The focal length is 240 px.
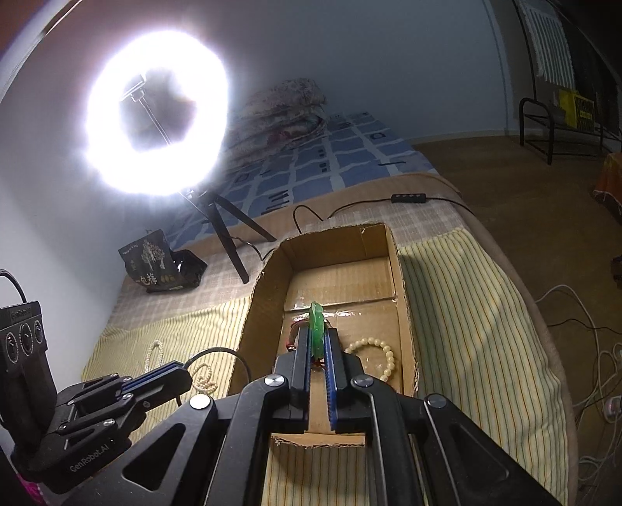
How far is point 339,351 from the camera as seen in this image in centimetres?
9.8

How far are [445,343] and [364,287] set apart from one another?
13.1cm

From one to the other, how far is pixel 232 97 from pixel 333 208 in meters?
1.328

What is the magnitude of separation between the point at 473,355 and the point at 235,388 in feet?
0.833

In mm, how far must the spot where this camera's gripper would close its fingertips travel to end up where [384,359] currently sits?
145

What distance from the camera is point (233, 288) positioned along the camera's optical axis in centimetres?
42.7

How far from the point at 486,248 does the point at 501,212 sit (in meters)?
0.753

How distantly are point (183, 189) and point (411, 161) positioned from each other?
22.16 inches

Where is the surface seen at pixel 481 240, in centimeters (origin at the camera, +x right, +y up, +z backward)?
(26.7, 4.7, -30.8)

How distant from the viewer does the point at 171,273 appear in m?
0.445

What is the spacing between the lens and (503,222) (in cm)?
73.5

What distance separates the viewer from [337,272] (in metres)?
0.351

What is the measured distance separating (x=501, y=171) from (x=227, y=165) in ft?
4.869

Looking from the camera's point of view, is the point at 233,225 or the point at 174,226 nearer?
the point at 233,225

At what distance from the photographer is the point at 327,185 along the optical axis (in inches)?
24.28

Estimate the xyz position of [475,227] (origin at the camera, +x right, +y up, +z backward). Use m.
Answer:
(0.274, 0.072, -0.331)

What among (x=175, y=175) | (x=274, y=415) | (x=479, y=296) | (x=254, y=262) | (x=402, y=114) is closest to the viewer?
(x=274, y=415)

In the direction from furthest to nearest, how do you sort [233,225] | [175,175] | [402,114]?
[402,114] > [233,225] > [175,175]

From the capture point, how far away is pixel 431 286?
27.9 centimetres

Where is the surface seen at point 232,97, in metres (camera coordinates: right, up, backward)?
(-0.521, 1.116, -1.179)

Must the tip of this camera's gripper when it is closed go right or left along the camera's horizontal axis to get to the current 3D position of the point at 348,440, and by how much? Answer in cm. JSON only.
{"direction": "right", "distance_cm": 3.1}

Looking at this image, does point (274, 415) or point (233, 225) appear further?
point (233, 225)

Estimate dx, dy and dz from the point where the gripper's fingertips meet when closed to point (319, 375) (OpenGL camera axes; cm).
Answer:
(0.6, -8.3, -12.5)

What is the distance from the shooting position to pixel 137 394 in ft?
0.348

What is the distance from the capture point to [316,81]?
3.720ft

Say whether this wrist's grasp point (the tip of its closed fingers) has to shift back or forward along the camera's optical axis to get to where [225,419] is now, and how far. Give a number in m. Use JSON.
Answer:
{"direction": "back", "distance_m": 0.067}

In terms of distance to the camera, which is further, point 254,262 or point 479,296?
point 254,262
